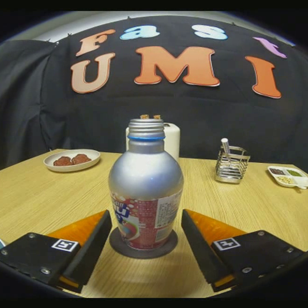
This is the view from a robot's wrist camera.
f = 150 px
the bottle at (146, 187) distance from viewpoint: 4 in
farther of the table at (24, 201) and the spot at pixel (101, 172): The spot at pixel (101, 172)
lens-to-spot at pixel (107, 250) distance: 6 in
the spot at pixel (243, 104) vs the spot at pixel (238, 176) farther: The spot at pixel (243, 104)
farther from lens, the spot at pixel (240, 191) or the spot at pixel (217, 97): The spot at pixel (217, 97)
the spot at pixel (18, 174) z-depth: 13 in
distance between the bottle at (146, 187) and the spot at pixel (101, 172): 14 in
